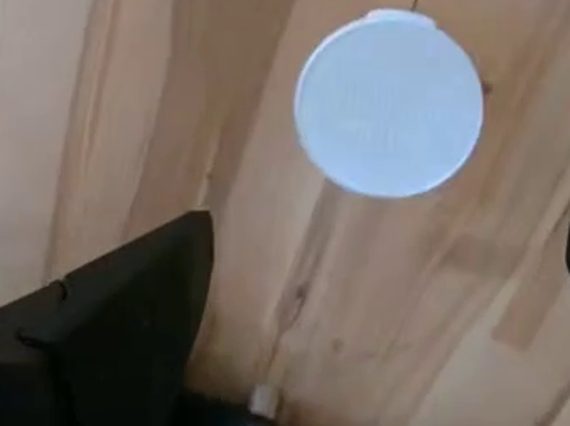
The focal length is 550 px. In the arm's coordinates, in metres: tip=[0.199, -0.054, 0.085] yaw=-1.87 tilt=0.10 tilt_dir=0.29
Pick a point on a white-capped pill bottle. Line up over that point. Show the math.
White-capped pill bottle: pixel (390, 105)
Going straight down, the gripper lands at: (396, 197)
Error right in the picture ≈ -0.002 m
Error up in the picture ≈ 0.022 m
Picture right, in the arm's axes = (cos(yaw), sin(yaw)) = (cos(-1.87), sin(-1.87)) = (-0.295, -0.956)
Picture up, in the arm's axes = (-sin(yaw), cos(yaw)) = (0.956, -0.295)
Move = error right * picture right + error up * picture up = -0.002 * (-0.295, -0.956) + 0.022 * (0.956, -0.295) = (0.022, -0.005) m
Target = tip + move = (0.199, -0.054) + (0.022, -0.005) = (0.221, -0.059) m
Length of the move = sqrt(0.022^2 + (-0.005)^2) = 0.023 m
Lined up before moving (within 0.02 m)? 0.023 >= 0.02, so no
